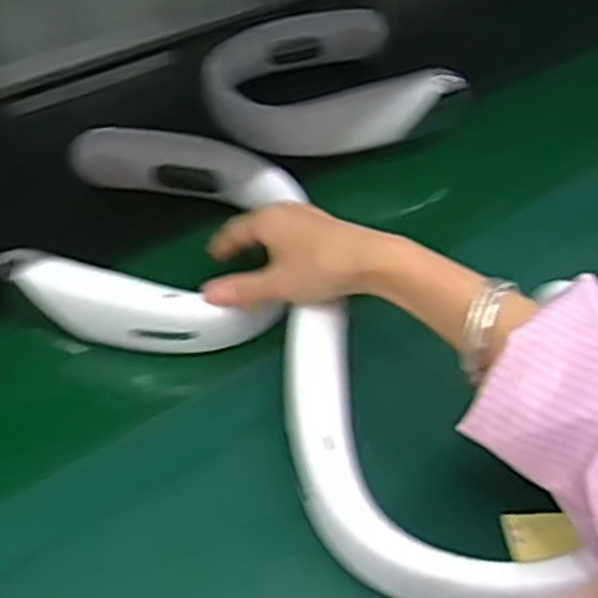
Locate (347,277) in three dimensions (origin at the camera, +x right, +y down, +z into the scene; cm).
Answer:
(2.7, -1.2, 44.6)

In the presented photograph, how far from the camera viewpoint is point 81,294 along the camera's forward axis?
0.504 m

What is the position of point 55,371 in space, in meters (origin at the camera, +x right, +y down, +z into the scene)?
(-0.173, 0.051, 0.554)

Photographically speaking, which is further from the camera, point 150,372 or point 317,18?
point 317,18

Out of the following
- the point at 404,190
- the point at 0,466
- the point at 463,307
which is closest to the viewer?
the point at 463,307

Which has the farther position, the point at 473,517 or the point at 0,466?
the point at 0,466

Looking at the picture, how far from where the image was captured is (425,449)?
483 mm

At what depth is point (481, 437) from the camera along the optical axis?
0.380m

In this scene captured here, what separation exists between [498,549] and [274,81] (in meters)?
0.550

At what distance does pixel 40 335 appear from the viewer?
55.8 centimetres

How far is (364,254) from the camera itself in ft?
1.441

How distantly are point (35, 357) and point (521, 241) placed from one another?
1.485 ft

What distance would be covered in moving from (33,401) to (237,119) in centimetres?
30.8

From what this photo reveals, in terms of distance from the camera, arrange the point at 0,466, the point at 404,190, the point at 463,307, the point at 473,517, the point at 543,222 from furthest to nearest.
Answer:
the point at 404,190 > the point at 543,222 > the point at 0,466 > the point at 473,517 > the point at 463,307

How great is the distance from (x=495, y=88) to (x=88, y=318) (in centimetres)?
118.6

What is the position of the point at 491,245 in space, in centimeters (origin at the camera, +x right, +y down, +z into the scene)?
(18.4, -5.2, 77.5)

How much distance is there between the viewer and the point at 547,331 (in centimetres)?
37.3

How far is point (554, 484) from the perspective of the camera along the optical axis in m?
0.375

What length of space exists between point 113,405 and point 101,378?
0.070 ft

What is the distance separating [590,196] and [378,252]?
0.322m

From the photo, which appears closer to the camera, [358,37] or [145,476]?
[145,476]

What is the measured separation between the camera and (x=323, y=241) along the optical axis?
0.458m

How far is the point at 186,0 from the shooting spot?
183.6 centimetres
